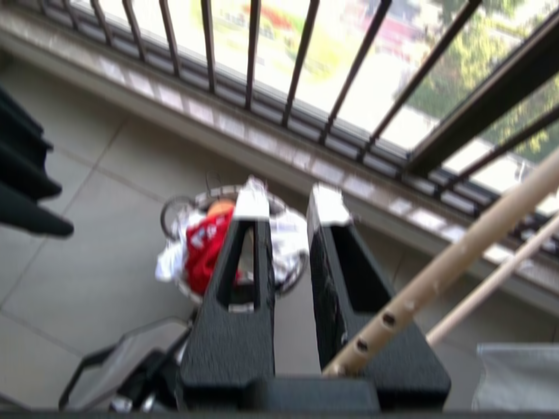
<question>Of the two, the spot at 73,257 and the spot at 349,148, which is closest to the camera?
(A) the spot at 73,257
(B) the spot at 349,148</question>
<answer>(B) the spot at 349,148</answer>
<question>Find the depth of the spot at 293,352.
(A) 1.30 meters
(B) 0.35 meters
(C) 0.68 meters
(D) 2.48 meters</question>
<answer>(A) 1.30 meters</answer>
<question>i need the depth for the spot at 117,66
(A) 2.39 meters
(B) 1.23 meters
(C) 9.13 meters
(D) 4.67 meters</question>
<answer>(B) 1.23 meters</answer>
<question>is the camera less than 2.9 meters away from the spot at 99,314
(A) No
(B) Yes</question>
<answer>(B) Yes</answer>
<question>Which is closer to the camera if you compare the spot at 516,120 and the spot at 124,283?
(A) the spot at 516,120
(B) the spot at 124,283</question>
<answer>(A) the spot at 516,120</answer>
